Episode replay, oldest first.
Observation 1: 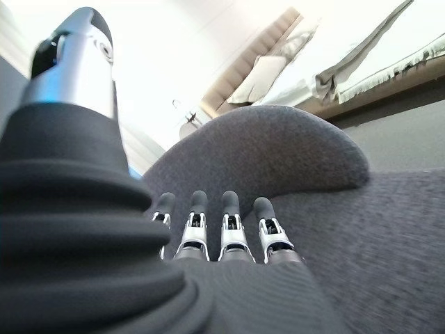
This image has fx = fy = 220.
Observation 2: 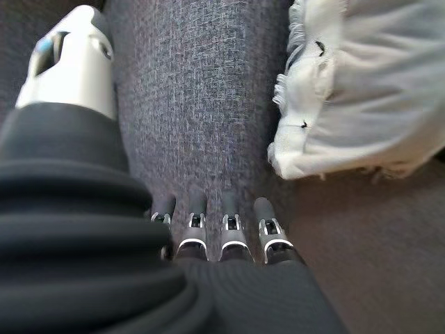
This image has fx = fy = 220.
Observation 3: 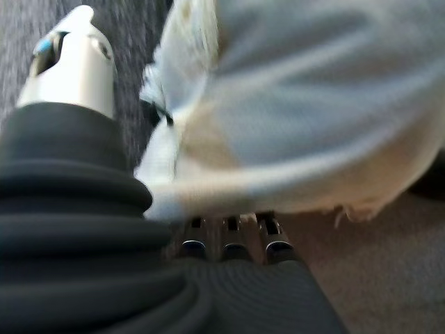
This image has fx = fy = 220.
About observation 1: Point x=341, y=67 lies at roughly 1.25 meters from the camera.
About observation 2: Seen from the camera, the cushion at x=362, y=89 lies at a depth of 0.20 meters.
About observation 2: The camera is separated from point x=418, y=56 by 0.19 meters.
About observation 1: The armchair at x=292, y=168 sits 0.66 meters from the camera.
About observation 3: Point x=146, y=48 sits 0.16 meters from the camera.
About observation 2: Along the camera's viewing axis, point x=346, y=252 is 0.53 meters out.
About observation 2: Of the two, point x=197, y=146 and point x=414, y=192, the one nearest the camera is point x=197, y=146.
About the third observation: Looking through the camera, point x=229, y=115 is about 0.10 meters away.
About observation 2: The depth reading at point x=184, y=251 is 0.10 meters.
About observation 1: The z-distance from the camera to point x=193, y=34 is 2.33 meters.
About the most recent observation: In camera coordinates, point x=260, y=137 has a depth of 0.10 meters.
